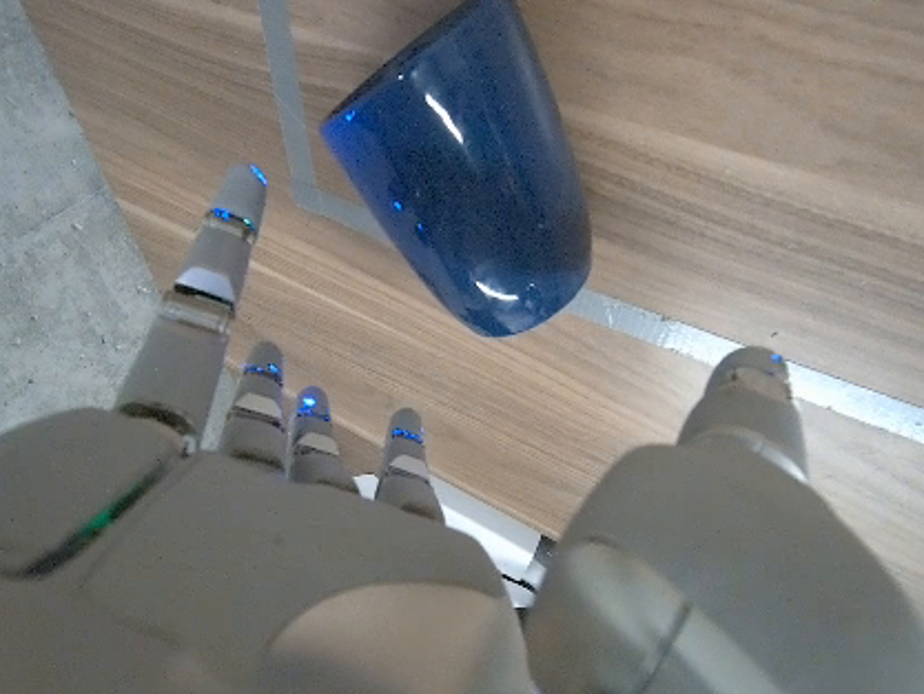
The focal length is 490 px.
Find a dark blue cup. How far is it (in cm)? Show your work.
Pixel: (442, 136)
Edge pixels: (406, 50), (573, 296)
Apparent span = sqrt((573 - 406)**2 + (296 - 50)**2) = 297 px
Physical span ~ 10.5 cm
Distance = focal length * physical span / apparent span = 490 * 10.5 / 297 = 17.3 cm
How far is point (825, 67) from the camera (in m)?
0.163
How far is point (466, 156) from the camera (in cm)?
17.1
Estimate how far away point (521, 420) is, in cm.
36.2
